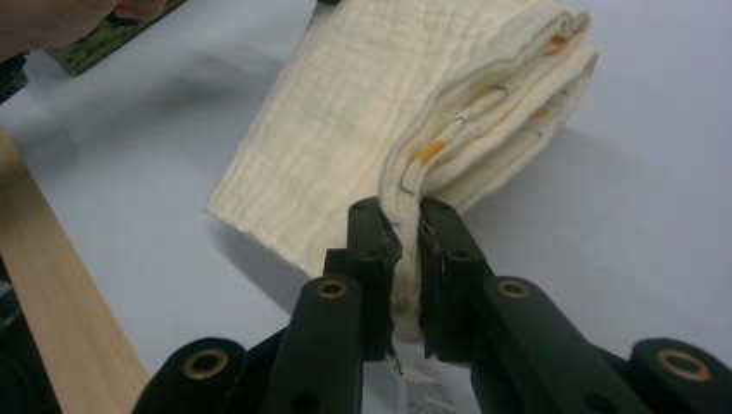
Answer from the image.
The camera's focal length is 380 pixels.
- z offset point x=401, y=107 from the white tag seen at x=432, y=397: 0.034 metres
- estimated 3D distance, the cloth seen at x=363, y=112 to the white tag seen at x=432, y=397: 0.108 metres
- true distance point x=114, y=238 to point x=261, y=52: 0.162 metres
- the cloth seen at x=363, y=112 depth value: 0.156 metres
